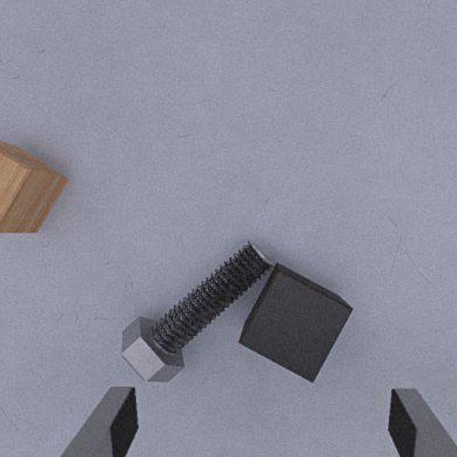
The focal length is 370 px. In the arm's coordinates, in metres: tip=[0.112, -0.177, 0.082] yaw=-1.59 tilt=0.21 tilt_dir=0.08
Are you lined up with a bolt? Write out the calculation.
Bolt: pixel (189, 317)
Spot straight below the gripper: (265, 351)
Error right in the picture ≈ -0.037 m
Error up in the picture ≈ 0.024 m
Picture right, in the arm's axes = (cos(yaw), sin(yaw)) = (cos(-1.59), sin(-1.59)) = (-0.019, -1.000)
Picture up, in the arm's axes = (-sin(yaw), cos(yaw)) = (1.000, -0.019)
Move = error right × picture right + error up × picture up = -0.037 × (-0.019, -1.000) + 0.024 × (1.000, -0.019) = (0.025, 0.037) m
Goal = tip + move = (0.112, -0.177) + (0.025, 0.037) = (0.137, -0.140) m
Distance to move = √(0.025² + 0.037²) = 0.045 m
Lined up (within 0.02 m)? 0.045 ≥ 0.02, so no
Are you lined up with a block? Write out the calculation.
Block: pixel (295, 322)
Spot straight below the gripper: (265, 351)
Error right in the picture ≈ 0.014 m
Error up in the picture ≈ 0.026 m
Picture right, in the arm's axes = (cos(yaw), sin(yaw)) = (cos(-1.59), sin(-1.59)) = (-0.019, -1.000)
Picture up, in the arm's axes = (-sin(yaw), cos(yaw)) = (1.000, -0.019)
Move = error right × picture right + error up × picture up = 0.014 × (-0.019, -1.000) + 0.026 × (1.000, -0.019) = (0.026, -0.014) m
Goal = tip + move = (0.112, -0.177) + (0.026, -0.014) = (0.138, -0.191) m
Distance to move = √(0.026² + (-0.014)²) = 0.030 m
Lined up (within 0.02 m)? 0.030 ≥ 0.02, so no
